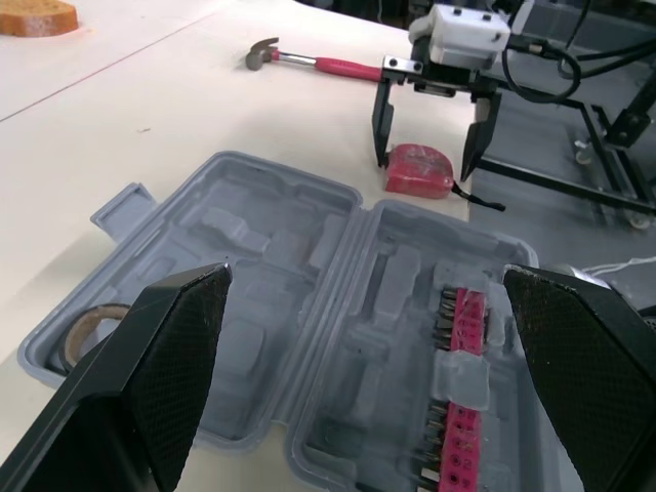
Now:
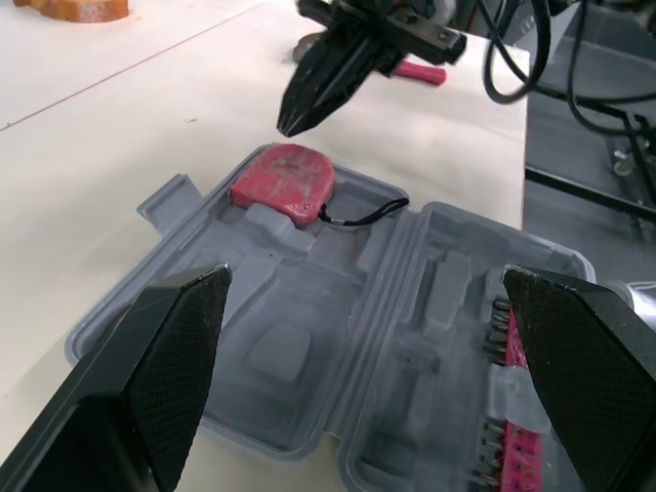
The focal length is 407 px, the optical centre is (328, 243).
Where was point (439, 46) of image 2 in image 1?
moved
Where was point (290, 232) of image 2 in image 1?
[245, 234]
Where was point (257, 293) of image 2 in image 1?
hidden
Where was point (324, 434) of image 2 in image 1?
[273, 422]
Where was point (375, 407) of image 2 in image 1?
[325, 396]
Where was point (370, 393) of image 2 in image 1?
[319, 382]
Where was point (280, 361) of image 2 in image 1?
[234, 358]
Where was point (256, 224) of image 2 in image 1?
[212, 228]
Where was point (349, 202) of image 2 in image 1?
[303, 203]
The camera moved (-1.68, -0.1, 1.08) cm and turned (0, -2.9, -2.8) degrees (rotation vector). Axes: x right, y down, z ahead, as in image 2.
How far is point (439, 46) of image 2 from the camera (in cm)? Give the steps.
In image 1: it moved, so can't triangulate
Depth ≈ 20.1 cm
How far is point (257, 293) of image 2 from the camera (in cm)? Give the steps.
In image 1: hidden, so can't triangulate
Depth ≈ 22.2 cm
